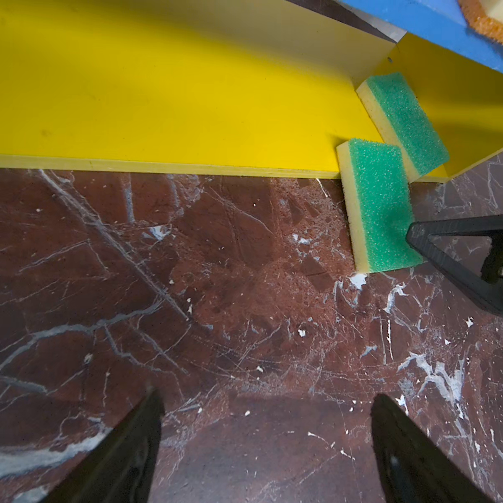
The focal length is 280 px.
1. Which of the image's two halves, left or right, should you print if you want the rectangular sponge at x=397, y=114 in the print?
right
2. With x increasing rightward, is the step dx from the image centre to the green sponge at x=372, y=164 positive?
yes
